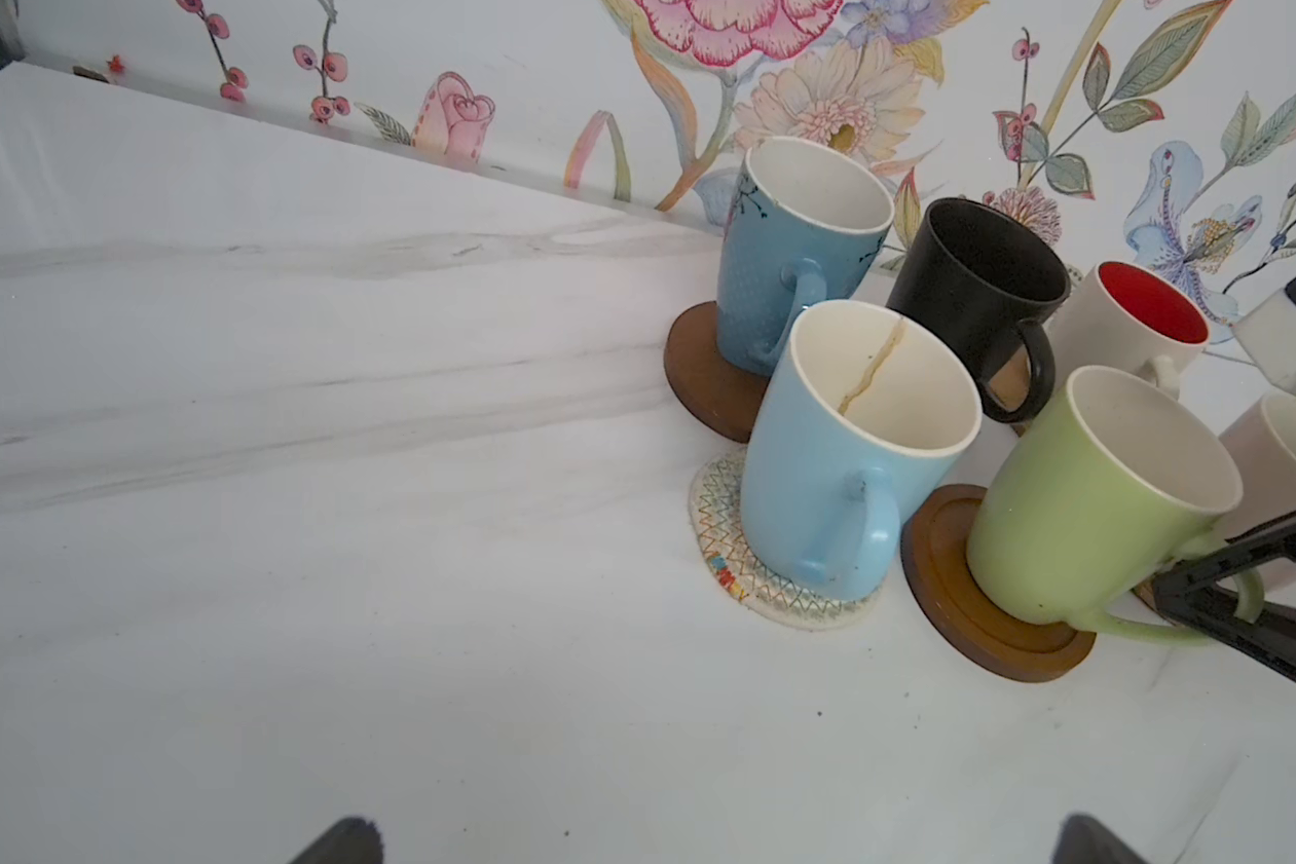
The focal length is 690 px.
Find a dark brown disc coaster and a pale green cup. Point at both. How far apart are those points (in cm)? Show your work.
Dark brown disc coaster: at (985, 618), depth ≈ 34.6 cm
Pale green cup: at (1091, 508), depth ≈ 29.1 cm
Gap in the image plane ≈ 6.0 cm
Depth gap = 34.6 - 29.1 = 5.5 cm
Total distance = sqrt(gap in the image plane^2 + depth gap^2) = sqrt(6.0^2 + 5.5^2) = 8.1 cm
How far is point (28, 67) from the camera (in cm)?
40.1
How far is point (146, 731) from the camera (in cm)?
22.4
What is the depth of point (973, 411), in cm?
27.6
